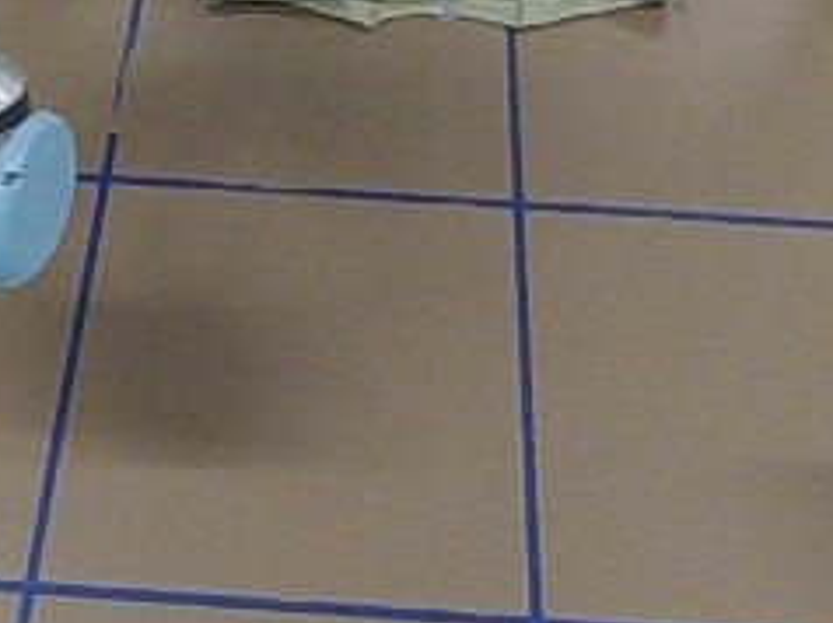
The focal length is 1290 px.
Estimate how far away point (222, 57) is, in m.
1.340
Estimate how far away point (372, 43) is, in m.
1.351
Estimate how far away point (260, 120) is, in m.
1.295
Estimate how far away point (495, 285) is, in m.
1.183
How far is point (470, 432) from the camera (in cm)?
109.2
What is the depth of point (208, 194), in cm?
124.1
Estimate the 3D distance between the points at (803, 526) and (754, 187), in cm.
34.9
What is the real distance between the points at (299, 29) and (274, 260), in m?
0.291
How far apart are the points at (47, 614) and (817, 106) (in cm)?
89.0
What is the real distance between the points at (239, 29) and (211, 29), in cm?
2.9
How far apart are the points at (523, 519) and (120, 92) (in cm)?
58.0
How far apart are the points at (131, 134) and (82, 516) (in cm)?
39.8
